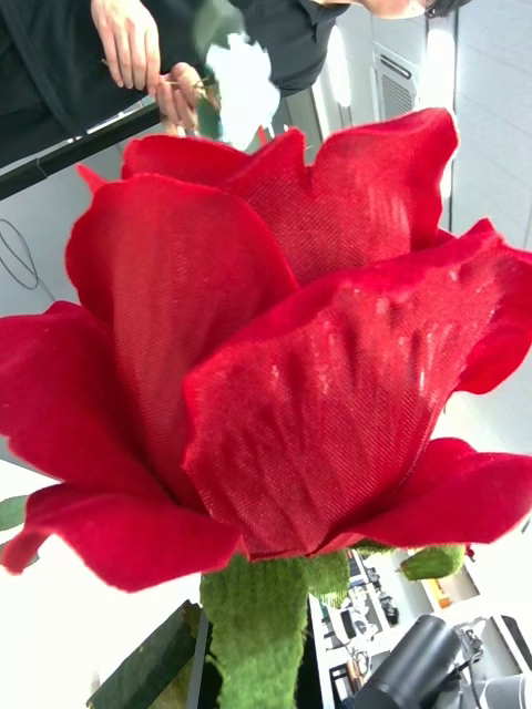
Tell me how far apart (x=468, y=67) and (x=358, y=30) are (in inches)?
66.70

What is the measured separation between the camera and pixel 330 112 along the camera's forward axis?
17.782 ft

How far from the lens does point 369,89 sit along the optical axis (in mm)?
4426

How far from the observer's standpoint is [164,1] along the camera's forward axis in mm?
664

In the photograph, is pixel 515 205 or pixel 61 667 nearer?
pixel 61 667

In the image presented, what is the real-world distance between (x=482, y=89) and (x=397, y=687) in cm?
369.6

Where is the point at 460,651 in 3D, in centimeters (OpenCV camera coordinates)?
(14.0, 21.2, 30.5)

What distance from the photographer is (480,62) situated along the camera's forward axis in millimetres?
2897

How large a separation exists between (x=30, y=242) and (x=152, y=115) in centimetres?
147.2

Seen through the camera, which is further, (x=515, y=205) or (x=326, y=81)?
(x=326, y=81)

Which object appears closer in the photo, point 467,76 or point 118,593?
point 118,593

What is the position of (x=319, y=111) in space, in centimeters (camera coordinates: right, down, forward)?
(71.4, -310.4, 549.2)

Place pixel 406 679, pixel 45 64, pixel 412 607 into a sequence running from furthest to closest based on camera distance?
pixel 412 607 > pixel 45 64 > pixel 406 679

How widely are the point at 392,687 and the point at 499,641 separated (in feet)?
19.384

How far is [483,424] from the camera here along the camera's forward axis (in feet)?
16.472

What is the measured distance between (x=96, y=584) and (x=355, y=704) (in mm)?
426

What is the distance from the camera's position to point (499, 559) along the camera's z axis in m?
5.252

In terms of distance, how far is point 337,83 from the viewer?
4.964 metres

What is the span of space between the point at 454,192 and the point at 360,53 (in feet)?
5.920

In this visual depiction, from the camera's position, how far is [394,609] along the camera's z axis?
494.9cm

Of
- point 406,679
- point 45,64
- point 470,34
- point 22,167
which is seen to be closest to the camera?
point 406,679

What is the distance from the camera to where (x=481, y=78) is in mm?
2948

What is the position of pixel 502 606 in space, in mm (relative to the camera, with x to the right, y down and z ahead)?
(2729, 2883, 4909)
